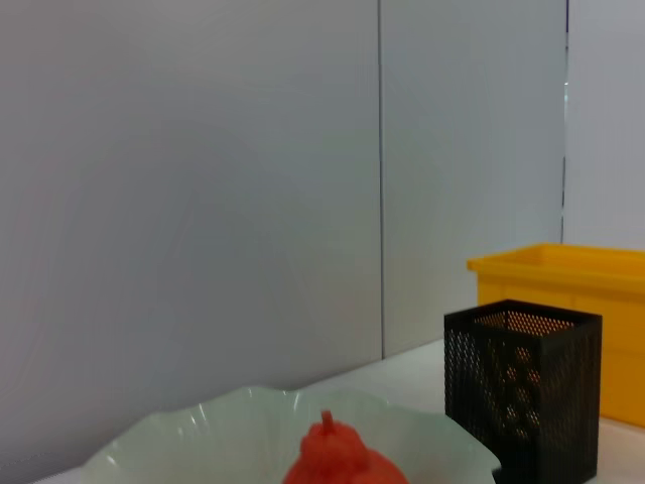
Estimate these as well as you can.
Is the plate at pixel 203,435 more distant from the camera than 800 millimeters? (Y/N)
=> N
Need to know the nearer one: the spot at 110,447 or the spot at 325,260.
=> spot at 110,447
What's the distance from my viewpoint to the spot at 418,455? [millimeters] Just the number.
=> 370
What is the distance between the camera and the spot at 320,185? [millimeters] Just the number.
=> 581
